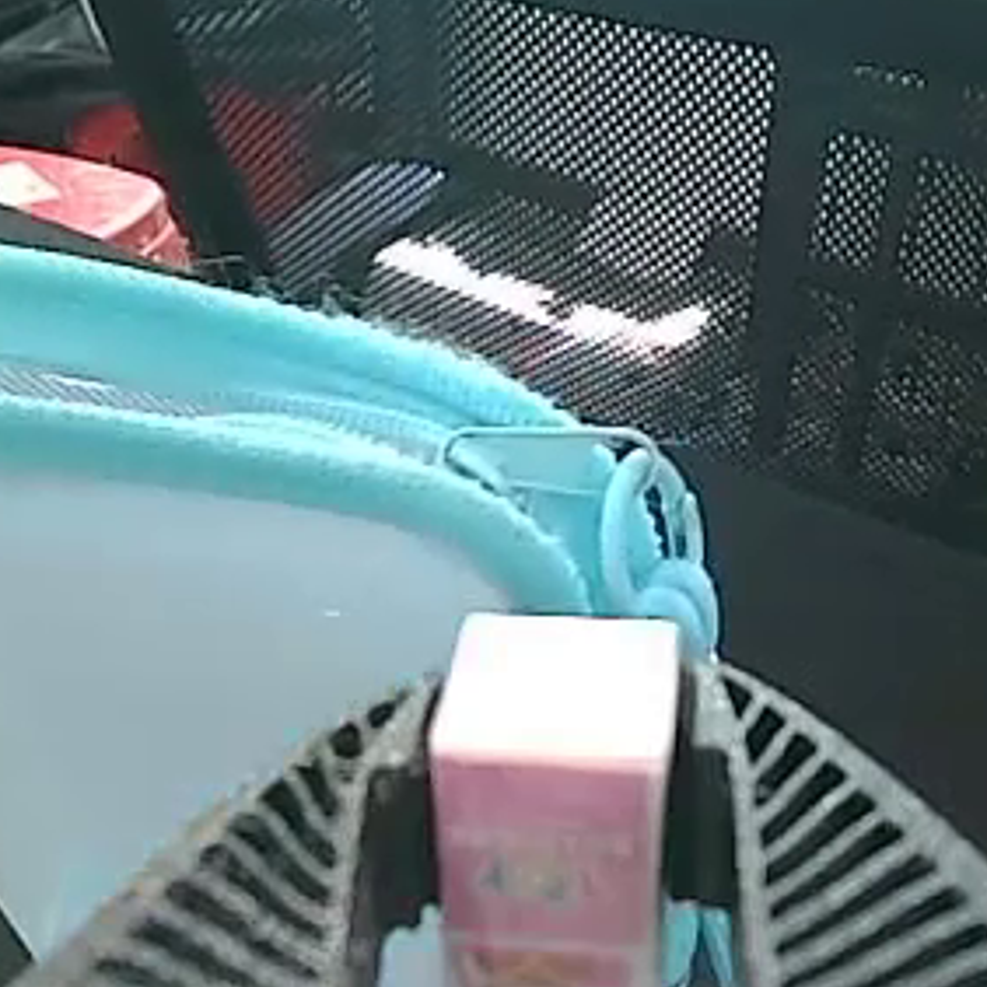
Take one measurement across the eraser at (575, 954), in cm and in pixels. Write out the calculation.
Real span ≈ 1.7 cm
Opposite edges: (445, 948), (658, 959)
Span in pixels = sqrt((658 - 445)^2 + (959 - 948)^2) = 213 px
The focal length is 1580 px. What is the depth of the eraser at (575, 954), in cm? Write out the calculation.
Depth = focal length * real span / span in pixels = 1580 * 1.7 / 213 = 12.6 cm
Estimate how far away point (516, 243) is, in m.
0.612
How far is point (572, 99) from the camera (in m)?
0.565
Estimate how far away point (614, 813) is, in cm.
12.2
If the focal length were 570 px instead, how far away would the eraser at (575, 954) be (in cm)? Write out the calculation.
Depth = focal length * real span / span in pixels = 570 * 1.7 / 213 = 4.5 cm
